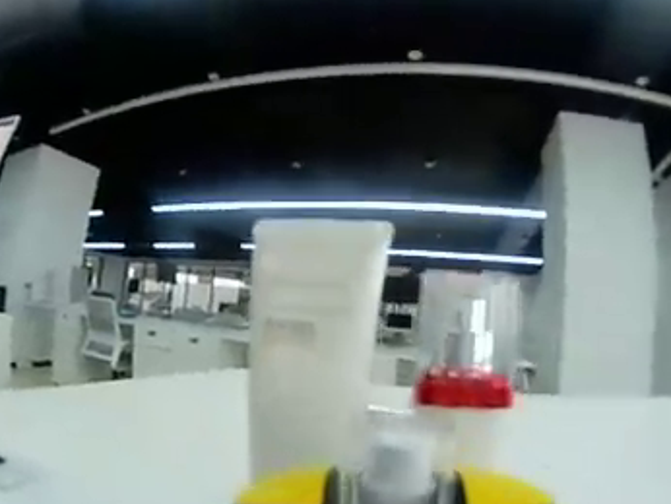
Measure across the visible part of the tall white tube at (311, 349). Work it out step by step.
True span ≈ 5.0 cm
Endpoints: (250, 347), (374, 352)
Apparent span = sqrt((374 - 250)^2 + (352 - 347)^2) = 124 px
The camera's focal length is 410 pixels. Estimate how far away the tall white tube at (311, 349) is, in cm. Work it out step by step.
Depth = focal length * true span / apparent span = 410 * 5.0 / 124 = 16.5 cm
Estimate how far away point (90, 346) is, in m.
2.71
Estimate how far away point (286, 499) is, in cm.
8.5
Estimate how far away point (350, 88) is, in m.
2.83
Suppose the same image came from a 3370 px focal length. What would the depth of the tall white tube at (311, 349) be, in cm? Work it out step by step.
Depth = focal length * true span / apparent span = 3370 * 5.0 / 124 = 135.9 cm
